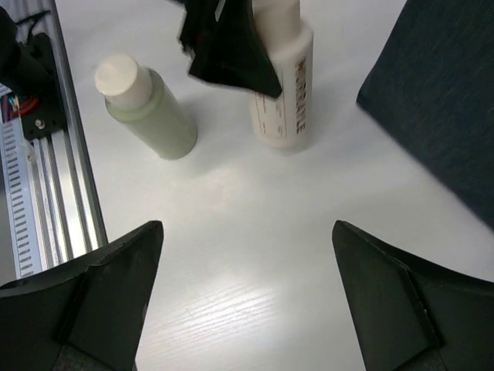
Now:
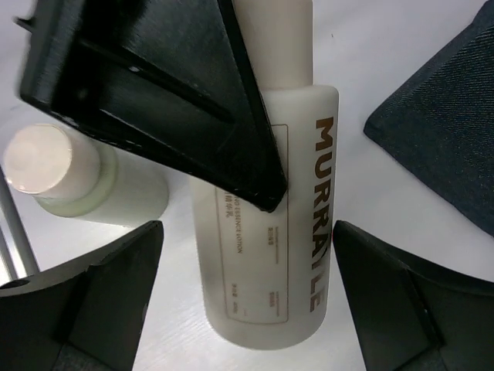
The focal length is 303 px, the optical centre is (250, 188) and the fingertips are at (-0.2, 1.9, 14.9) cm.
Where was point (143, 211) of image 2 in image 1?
[177, 143]
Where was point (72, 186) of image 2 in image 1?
[132, 97]
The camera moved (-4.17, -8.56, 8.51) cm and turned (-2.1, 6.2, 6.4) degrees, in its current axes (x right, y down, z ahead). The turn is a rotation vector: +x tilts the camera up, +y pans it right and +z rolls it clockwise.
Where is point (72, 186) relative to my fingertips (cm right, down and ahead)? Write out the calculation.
Same point in image 1: (132, 97)
Lens distortion: small
With the camera's turn undone = (132, 97) rotated by (2.1, -6.2, -6.4) degrees = (80, 96)
Parallax in y = 96 - 186 = -90 px
Pixels from centre = 96 - 188 = -92 px
Depth = (focal length × move down - pixels from centre × move ahead) / parallax = (303 × (-8.56) - (-92) × 8.51) / (-90) = (-2593.68 - (-782.92)) / (-90) = -1810.76 / (-90) = 20.1 cm
Right of the camera = (x - centre x) × depth / focal length = (72 - 250) × 20.1 / 303 = -11.8 cm
Down from the camera = (y - centre y) × depth / focal length = (186 - 188) × 20.1 / 303 = -0.1 cm
Offset = (right, down, depth) - fingertips = (-11.8, -0.1, 20.1) - (-0.2, 1.9, 14.9) = (-11.6, -2.0, 5.2) cm
Would closing now pinch that exact spot? no
